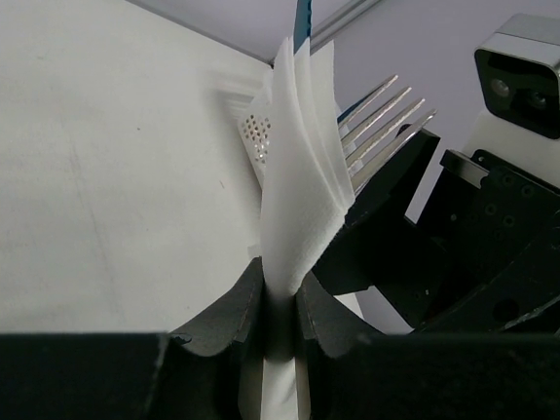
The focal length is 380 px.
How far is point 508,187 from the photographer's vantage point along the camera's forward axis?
18.1 cm

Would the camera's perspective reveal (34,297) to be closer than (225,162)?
Yes

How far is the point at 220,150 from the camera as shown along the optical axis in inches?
23.58

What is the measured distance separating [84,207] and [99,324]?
0.12m

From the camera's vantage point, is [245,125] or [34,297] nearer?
[34,297]

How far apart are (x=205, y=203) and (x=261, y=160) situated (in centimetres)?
15.1

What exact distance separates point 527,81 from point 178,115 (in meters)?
0.47

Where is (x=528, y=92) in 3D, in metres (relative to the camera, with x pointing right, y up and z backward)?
(0.109, 0.052, -0.167)

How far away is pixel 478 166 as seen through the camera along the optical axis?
19.4 cm

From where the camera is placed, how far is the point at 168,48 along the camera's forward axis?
591 millimetres

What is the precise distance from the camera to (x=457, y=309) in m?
0.16

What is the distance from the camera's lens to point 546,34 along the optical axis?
16.0 cm

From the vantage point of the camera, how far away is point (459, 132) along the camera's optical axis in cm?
72.5

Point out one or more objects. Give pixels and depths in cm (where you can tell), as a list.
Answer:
- fork (382, 111)
- blue handle (303, 8)
- table (86, 177): 39.5 cm
- paper napkin (296, 177): 11.2 cm

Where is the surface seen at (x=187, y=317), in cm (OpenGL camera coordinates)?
(-10.5, -12.2, -43.2)

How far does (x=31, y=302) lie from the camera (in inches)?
12.32

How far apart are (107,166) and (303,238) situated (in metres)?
0.37

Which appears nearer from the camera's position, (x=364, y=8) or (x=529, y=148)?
(x=529, y=148)
